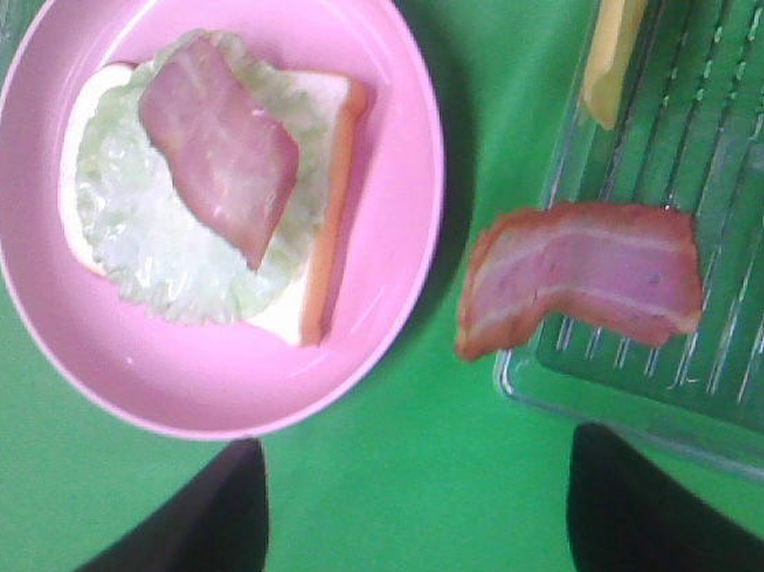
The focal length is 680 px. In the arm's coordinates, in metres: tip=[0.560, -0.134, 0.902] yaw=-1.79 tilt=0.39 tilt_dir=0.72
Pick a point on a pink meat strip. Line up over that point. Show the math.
Pink meat strip: pixel (232, 156)
Going straight down, the gripper lands at: (524, 333)
Offset right in the image ≈ -0.094 m
Offset up in the image ≈ 0.064 m
Image right, in the arm's axes = (cos(yaw), sin(yaw)) = (cos(-1.79), sin(-1.79)) = (-0.217, -0.976)
Image up, in the arm's axes = (-sin(yaw), cos(yaw)) = (0.976, -0.217)
Move = offset right × image right + offset up × image up = -0.094 × (-0.217, -0.976) + 0.064 × (0.976, -0.217) = (0.083, 0.078) m
Goal = tip + move = (0.560, -0.134) + (0.083, 0.078) = (0.643, -0.056) m
Distance to move = √(0.083² + 0.078²) = 0.114 m
Lined up to begin with (within 0.02 m)? 0.114 ≥ 0.02, so no
